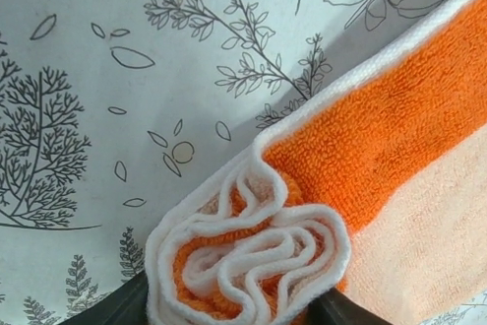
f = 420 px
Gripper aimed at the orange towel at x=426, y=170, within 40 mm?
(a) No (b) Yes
a
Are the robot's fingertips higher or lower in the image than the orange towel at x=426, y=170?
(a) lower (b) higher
a
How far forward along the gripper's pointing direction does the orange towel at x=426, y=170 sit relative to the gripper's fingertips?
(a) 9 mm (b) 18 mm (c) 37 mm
c
